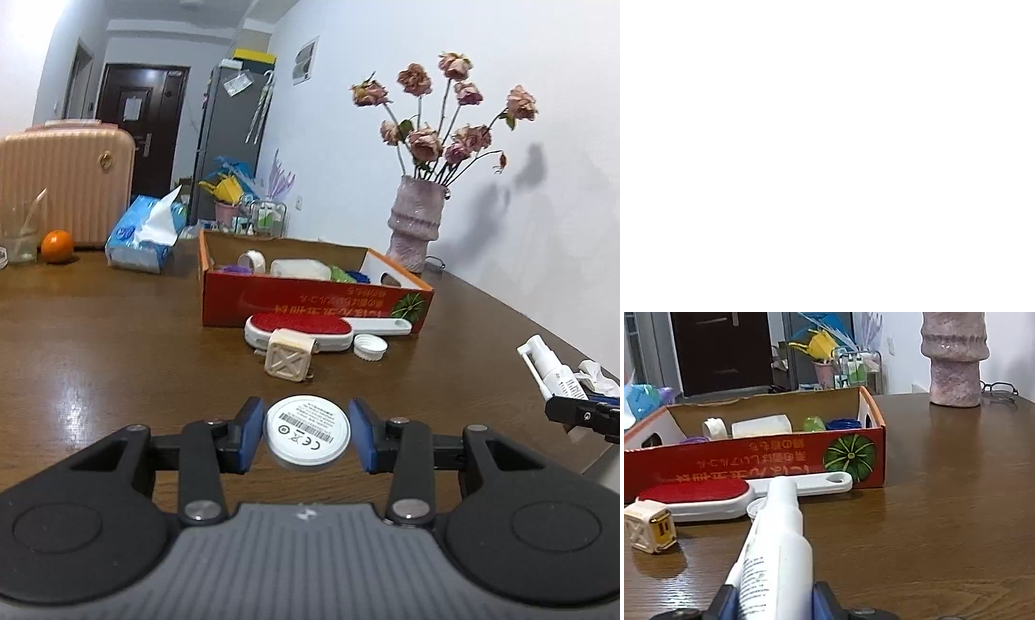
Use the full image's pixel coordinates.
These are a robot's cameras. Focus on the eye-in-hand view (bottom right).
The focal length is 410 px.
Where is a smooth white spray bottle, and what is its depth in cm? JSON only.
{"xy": [773, 584], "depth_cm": 13.4}
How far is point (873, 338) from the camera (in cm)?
234.9
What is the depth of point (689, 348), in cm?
481.0
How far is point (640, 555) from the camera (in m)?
0.382
